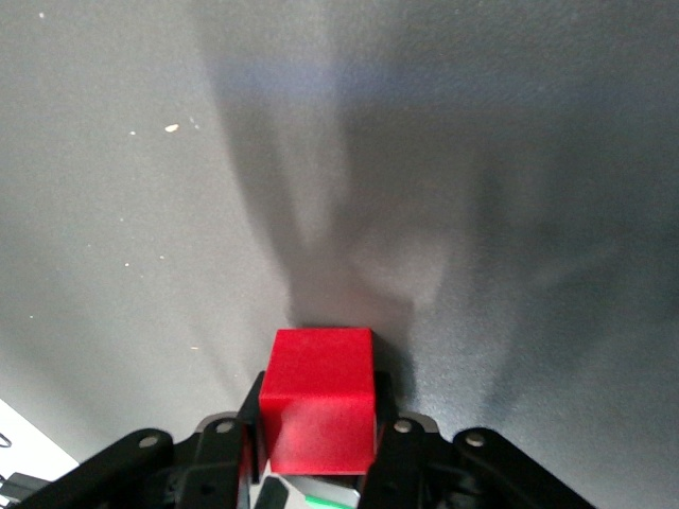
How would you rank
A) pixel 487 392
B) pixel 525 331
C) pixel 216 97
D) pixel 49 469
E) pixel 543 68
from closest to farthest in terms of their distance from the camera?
pixel 543 68
pixel 216 97
pixel 525 331
pixel 487 392
pixel 49 469

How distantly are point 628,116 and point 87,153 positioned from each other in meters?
0.15

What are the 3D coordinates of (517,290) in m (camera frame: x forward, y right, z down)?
(0.122, 0.052, 0.010)

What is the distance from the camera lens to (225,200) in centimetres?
13.3

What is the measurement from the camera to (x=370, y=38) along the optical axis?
90 millimetres

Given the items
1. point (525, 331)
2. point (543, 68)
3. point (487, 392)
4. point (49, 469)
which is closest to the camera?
point (543, 68)

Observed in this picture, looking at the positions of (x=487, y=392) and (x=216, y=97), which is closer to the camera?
(x=216, y=97)

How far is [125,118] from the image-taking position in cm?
12.4

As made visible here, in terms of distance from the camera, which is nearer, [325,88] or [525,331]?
[325,88]

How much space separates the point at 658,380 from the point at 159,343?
207 millimetres

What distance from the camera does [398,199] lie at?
0.11 m

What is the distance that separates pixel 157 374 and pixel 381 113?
0.665 ft

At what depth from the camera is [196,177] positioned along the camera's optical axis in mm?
131

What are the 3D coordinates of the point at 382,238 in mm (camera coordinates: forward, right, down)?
(124, 12, -5)

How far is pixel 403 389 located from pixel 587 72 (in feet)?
0.43

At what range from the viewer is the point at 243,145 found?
0.12 metres

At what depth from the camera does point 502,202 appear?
10.5 centimetres

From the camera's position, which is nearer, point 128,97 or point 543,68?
point 543,68

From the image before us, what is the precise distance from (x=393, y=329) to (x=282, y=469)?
2.35 inches

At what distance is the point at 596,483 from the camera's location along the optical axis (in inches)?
6.80

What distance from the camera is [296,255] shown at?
0.14 m

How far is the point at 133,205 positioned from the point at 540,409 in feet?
0.55

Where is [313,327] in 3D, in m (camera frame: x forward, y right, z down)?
(0.161, -0.011, 0.028)
